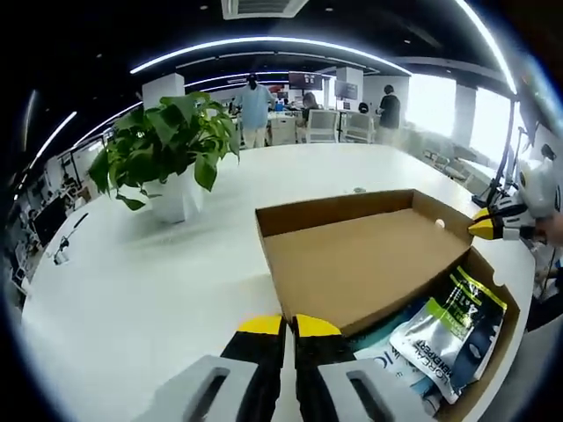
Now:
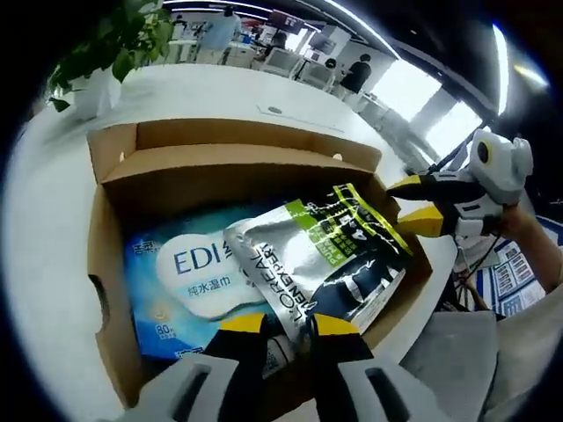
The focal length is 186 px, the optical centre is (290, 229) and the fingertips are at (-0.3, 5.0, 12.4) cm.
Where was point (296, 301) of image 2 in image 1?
[444, 371]
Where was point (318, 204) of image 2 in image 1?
[444, 295]
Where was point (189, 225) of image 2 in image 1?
[364, 340]
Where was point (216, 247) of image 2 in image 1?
[388, 353]
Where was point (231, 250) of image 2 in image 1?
[399, 351]
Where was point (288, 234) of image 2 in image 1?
[431, 326]
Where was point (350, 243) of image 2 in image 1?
[468, 318]
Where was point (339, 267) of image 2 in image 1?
[465, 340]
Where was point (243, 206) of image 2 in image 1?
[398, 316]
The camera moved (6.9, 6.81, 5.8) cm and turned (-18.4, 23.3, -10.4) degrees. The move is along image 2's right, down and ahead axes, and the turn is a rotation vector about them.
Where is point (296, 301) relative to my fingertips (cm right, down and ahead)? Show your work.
Same point in image 1: (444, 371)
Lens distortion: too large to triangulate
Depth by eye ≈ 12.4 cm
Right of the camera ≈ 0.5 cm
Down from the camera ≈ 5.1 cm
From the fingertips = (right, down, depth) − fingertips = (0.5, 5.1, 12.4) − (-0.3, 5.0, 12.4) = (0.8, 0.1, 0.0) cm
Would the fingertips close on that exact spot? yes
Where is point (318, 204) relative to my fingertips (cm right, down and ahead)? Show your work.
Same point in image 1: (444, 295)
Lens distortion: too large to triangulate
Depth by eye ≈ 18.4 cm
Right of the camera = (x − centre x) × depth ÷ focal length = (318 − 290) × 18.4 ÷ 186 = 2.8 cm
Down from the camera = (y − centre y) × depth ÷ focal length = (204 − 229) × 18.4 ÷ 186 = -2.5 cm
From the fingertips = (right, down, depth) − fingertips = (2.8, -2.5, 18.4) − (-0.3, 5.0, 12.4) = (3.1, -7.5, 6.0) cm
Would the fingertips close on that exact spot? no
